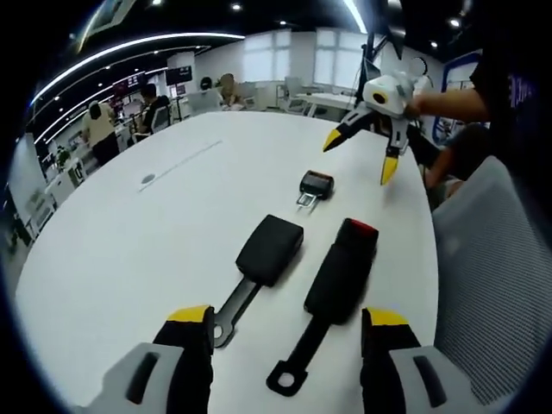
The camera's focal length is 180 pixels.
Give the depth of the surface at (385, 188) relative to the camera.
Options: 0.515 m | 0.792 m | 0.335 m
0.335 m
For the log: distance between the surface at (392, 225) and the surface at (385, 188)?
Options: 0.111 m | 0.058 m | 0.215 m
0.111 m
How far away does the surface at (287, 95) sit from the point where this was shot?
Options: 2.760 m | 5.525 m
2.760 m
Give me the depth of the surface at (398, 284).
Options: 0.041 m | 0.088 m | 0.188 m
0.188 m
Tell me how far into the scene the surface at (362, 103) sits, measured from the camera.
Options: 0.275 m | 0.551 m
0.275 m
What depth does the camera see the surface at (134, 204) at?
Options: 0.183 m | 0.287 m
0.287 m
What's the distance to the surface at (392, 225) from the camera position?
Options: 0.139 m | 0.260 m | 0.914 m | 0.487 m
0.260 m
